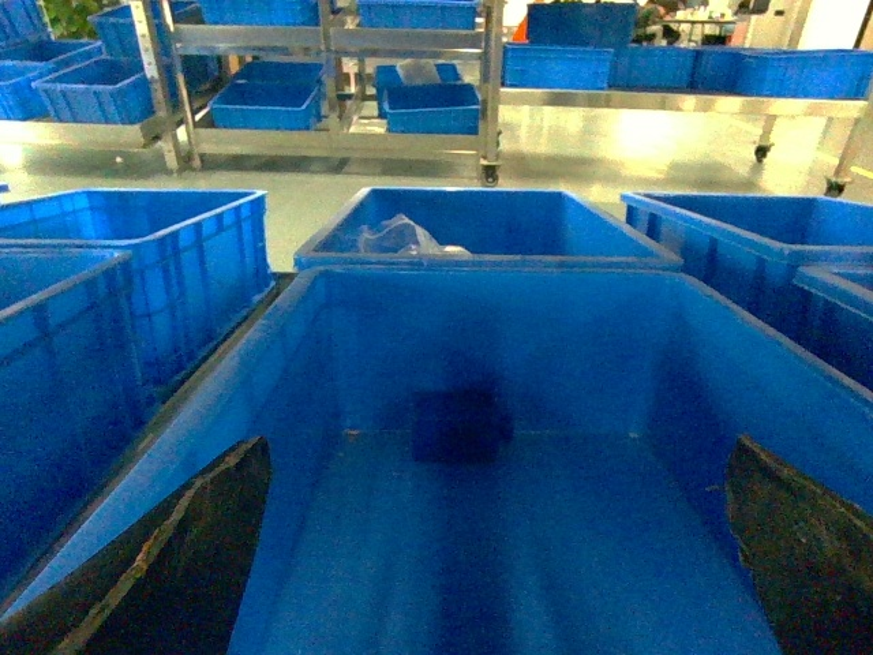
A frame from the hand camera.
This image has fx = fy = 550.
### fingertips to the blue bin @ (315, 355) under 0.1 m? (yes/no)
no

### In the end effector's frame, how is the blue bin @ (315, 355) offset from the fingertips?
0.110 m left, then 0.156 m down, then 0.285 m forward

